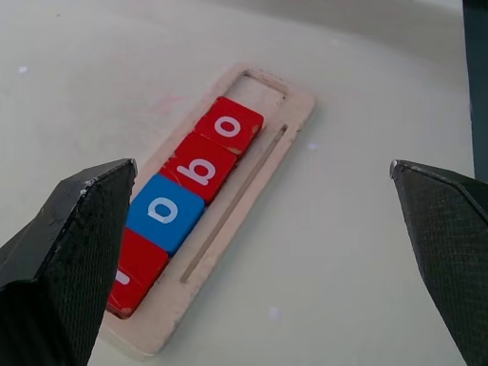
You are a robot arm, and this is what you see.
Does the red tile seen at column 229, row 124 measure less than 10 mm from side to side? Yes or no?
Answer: No
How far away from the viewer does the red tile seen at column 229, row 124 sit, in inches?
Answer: ~8.4 in
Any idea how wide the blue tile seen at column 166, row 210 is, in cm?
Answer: ~3.2 cm
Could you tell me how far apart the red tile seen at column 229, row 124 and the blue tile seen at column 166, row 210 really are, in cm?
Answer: ~6.1 cm
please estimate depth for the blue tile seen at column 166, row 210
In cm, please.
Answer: ~18.3 cm
